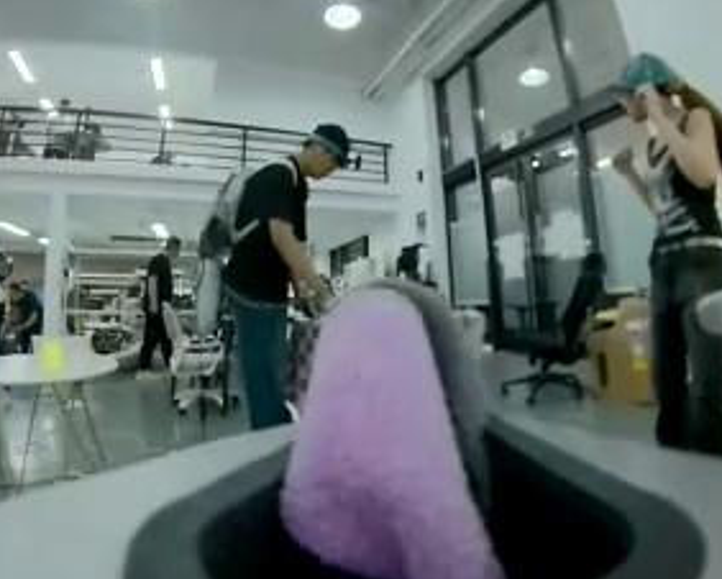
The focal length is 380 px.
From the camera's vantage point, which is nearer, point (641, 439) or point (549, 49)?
point (641, 439)

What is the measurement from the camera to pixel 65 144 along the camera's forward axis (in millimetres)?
4936

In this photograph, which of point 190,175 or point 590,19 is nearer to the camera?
point 590,19

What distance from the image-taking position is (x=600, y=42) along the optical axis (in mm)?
3134

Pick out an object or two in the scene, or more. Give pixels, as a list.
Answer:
- cloth (395, 531)

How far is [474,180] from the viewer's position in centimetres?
520.3

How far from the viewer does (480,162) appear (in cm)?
493.1

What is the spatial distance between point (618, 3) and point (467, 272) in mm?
3936

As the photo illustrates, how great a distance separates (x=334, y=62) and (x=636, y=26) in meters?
5.12

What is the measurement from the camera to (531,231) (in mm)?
4341

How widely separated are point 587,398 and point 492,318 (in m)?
2.48

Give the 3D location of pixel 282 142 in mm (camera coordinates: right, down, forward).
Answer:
(-1334, -2419, 6054)

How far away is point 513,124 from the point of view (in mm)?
4486

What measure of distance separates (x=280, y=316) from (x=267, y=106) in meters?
5.47

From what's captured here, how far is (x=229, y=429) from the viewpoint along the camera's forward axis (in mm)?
2532

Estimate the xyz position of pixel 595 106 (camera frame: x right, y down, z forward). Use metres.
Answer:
(2.401, -1.831, 3.224)

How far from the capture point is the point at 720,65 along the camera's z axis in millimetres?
1869

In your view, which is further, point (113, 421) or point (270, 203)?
point (113, 421)
